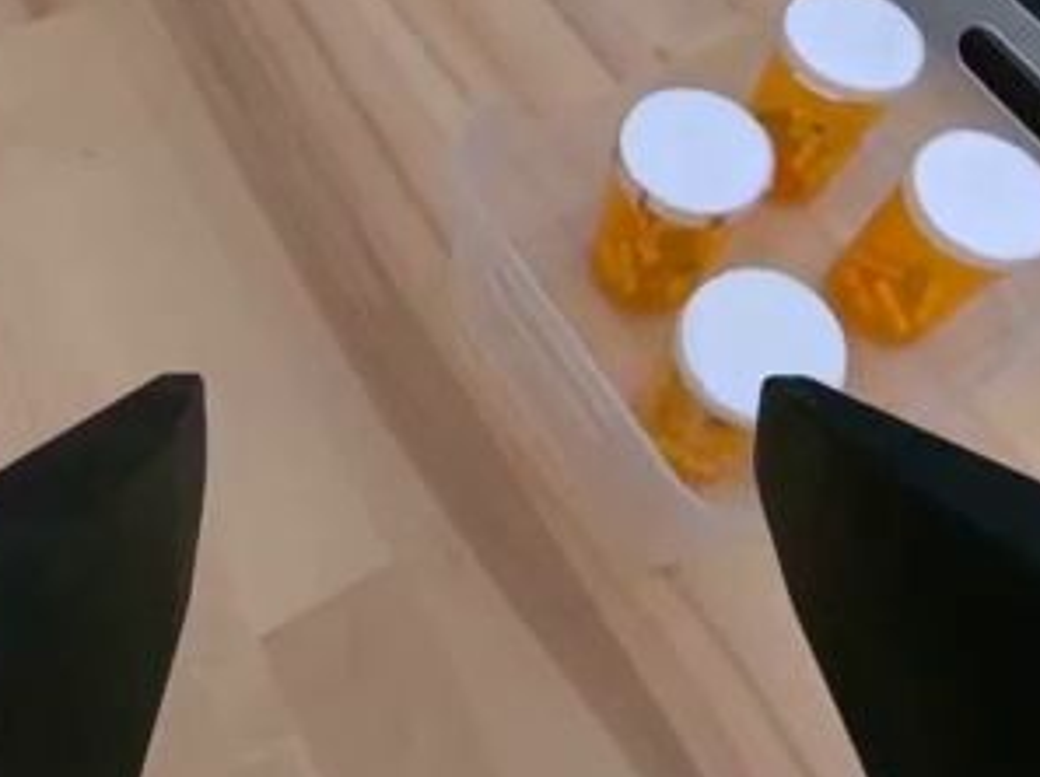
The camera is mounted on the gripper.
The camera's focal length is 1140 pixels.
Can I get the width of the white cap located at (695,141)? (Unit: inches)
1.7 in
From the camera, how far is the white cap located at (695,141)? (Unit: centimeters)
33.3 cm
